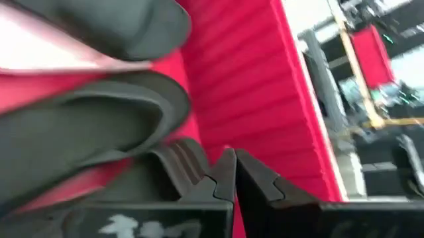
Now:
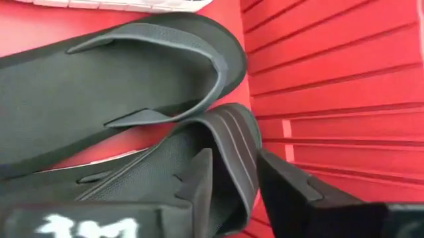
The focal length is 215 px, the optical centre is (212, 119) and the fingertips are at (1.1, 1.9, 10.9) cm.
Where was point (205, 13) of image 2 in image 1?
[155, 69]
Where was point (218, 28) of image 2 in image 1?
[166, 78]
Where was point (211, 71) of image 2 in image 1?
[159, 113]
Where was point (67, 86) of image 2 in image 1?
[40, 136]
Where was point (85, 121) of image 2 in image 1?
[54, 163]
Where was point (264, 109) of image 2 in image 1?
[210, 139]
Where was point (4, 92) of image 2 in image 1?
out of view
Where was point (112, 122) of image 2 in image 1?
[78, 161]
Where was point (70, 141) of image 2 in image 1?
[41, 182]
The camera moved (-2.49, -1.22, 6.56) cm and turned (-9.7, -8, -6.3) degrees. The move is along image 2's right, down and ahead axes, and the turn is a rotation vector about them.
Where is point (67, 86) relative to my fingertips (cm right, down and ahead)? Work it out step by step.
Match in image 1: (40, 136)
Lens distortion: small
Without the rotation = (40, 136) rotated by (9.7, 8, 6.3) degrees = (85, 84)
Parallax in x = 85 - 67 = 18 px
Pixels from centre = 85 - 212 = -127 px
Depth = (focal length * move right - pixels from centre * move ahead) / parallax = (215 * (-2.49) - (-127) * 6.56) / 18 = (-535.35 - (-833.12)) / 18 = 297.77 / 18 = 16.5 cm
Right of the camera: about -11.3 cm
Down from the camera: about -2.6 cm
From the fingertips = (right, down, depth) - fingertips = (-11.3, -2.6, 16.5) - (1.1, 1.9, 10.9) = (-12.4, -4.5, 5.6) cm
Is that point where the fingertips would close? no
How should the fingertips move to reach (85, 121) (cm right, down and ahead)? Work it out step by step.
Match in image 1: (54, 163)
Lens distortion: small, but the point shifts too little to triangulate reliably
Estimated depth: about 17.4 cm
Right of the camera = (x - centre x) * depth / focal length = (85 - 212) * 17.4 / 215 = -10.3 cm
Down from the camera = (y - centre y) * depth / focal length = (121 - 119) * 17.4 / 215 = 0.2 cm
From the fingertips = (right, down, depth) - fingertips = (-10.3, 0.2, 17.4) - (1.1, 1.9, 10.9) = (-11.4, -1.7, 6.5) cm
Is that point where the fingertips would close? no
